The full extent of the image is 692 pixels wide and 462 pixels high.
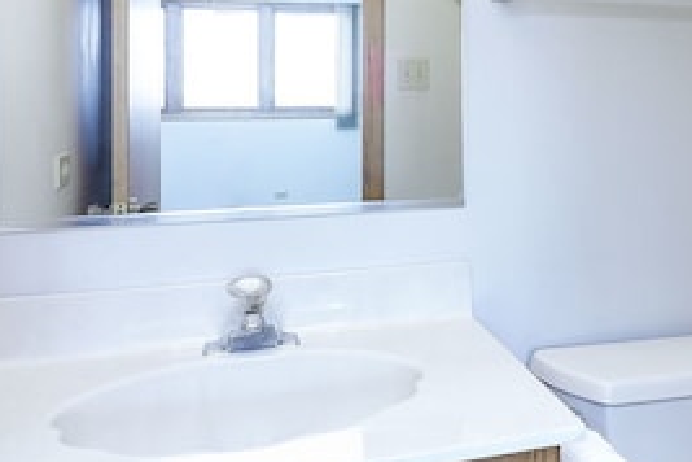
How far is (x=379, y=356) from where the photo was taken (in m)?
1.30

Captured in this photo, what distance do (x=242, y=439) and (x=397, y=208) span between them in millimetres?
455

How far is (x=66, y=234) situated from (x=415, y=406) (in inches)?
26.0

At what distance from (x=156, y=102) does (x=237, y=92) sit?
129mm

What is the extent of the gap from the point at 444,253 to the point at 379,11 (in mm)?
462

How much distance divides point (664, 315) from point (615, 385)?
0.31m

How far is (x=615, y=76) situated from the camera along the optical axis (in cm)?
148

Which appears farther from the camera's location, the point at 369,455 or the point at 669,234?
the point at 669,234

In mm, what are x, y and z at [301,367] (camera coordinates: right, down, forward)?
(-56, 210, 1335)

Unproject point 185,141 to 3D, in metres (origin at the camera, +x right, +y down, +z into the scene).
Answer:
(-0.26, -0.16, 1.43)

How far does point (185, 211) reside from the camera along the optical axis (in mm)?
1430

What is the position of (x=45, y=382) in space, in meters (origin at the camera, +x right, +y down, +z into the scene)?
(-0.41, 0.21, 1.30)

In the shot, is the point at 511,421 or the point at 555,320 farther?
the point at 555,320

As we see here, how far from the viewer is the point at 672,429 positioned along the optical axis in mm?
1342

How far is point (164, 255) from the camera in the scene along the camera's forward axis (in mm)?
1424

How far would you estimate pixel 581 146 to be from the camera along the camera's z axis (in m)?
1.49

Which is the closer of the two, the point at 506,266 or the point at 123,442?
the point at 123,442

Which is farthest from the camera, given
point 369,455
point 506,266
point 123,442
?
point 506,266

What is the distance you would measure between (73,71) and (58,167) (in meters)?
0.16

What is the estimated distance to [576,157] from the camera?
1.49 meters

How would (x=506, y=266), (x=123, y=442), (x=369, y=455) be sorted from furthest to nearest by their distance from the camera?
(x=506, y=266)
(x=123, y=442)
(x=369, y=455)

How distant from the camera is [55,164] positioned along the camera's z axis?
4.60 feet

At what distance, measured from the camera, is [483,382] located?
1143 millimetres
